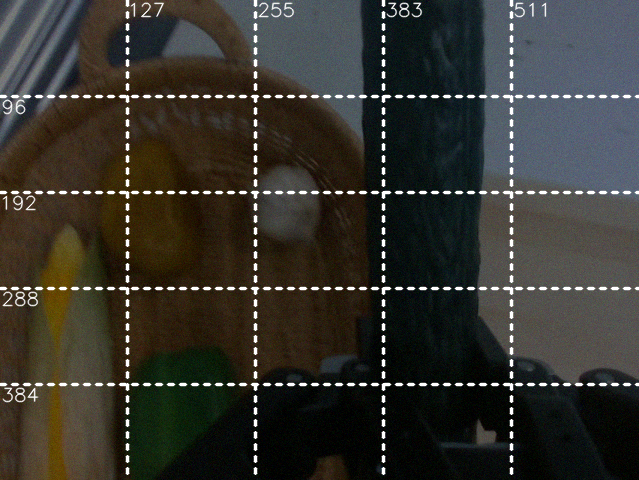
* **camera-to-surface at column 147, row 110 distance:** 411 mm
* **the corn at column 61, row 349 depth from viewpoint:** 353 mm
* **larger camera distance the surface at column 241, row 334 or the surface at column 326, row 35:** the surface at column 326, row 35
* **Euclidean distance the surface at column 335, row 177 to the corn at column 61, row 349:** 196 mm
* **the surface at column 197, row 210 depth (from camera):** 414 mm
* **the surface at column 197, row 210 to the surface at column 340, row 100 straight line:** 131 mm
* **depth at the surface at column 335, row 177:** 397 mm
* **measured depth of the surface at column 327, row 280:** 400 mm
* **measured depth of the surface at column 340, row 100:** 441 mm
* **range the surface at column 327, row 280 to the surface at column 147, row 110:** 167 mm
